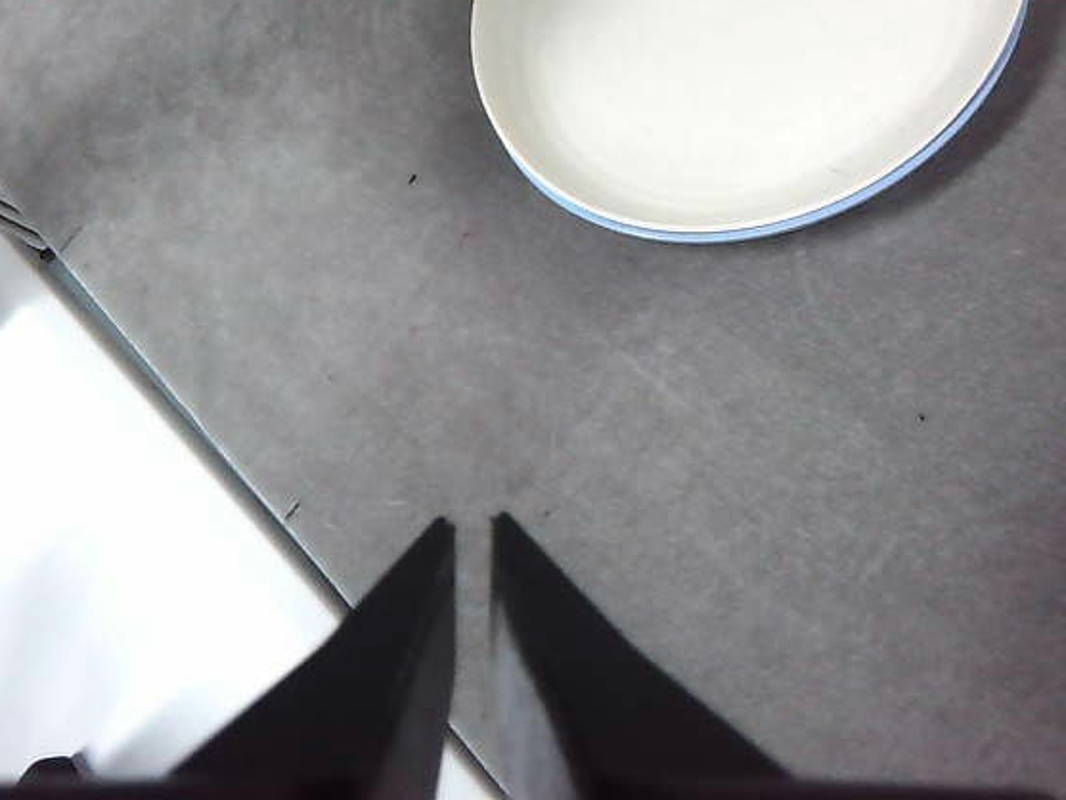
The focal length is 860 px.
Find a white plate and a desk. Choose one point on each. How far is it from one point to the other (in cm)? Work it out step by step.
White plate: at (760, 43), depth ≈ 33.8 cm
Desk: at (322, 265), depth ≈ 40.0 cm
Gap in the image plane ≈ 19.9 cm
Depth gap = 40.0 - 33.8 = 6.2 cm
Straight-line distance = sqrt(gap in the image plane^2 + depth gap^2) = sqrt(19.9^2 + 6.2^2) = 20.8 cm
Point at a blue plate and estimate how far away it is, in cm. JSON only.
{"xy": [739, 236], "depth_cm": 30.3}
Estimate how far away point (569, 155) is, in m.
0.35
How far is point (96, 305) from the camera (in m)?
0.45
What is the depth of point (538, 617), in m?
0.09
